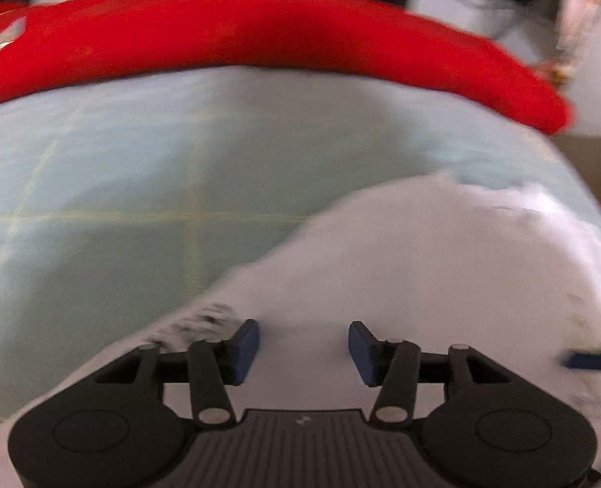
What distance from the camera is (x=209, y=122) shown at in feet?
0.87

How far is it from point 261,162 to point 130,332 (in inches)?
6.43

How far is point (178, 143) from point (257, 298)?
6.42 inches

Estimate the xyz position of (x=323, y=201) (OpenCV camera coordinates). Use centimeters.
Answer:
(1.7, -3.2, 22.5)

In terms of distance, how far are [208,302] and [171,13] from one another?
37.6cm

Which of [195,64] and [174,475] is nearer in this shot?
[174,475]

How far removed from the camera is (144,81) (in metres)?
0.30

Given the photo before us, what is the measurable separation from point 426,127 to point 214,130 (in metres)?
0.27

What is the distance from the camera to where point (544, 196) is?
30.9cm

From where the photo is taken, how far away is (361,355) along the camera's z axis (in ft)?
0.38

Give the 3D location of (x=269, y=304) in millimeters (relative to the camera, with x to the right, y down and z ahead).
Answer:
(-17, 33, 162)

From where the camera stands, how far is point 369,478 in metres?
0.04

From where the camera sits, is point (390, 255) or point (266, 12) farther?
point (266, 12)

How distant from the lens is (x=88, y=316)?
136mm

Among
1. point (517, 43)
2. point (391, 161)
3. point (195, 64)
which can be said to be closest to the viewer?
point (391, 161)

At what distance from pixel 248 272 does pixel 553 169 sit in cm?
63.1

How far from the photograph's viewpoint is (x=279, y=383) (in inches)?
5.36

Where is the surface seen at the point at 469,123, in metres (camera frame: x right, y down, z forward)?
(0.273, -0.199, 0.404)

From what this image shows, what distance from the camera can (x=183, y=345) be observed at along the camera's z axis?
13.8 centimetres

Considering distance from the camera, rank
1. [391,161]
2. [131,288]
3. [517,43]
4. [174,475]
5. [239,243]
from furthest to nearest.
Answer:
[517,43], [391,161], [239,243], [131,288], [174,475]

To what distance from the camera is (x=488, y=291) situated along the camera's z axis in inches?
7.73

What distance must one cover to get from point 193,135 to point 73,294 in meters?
0.17

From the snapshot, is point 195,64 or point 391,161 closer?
point 391,161
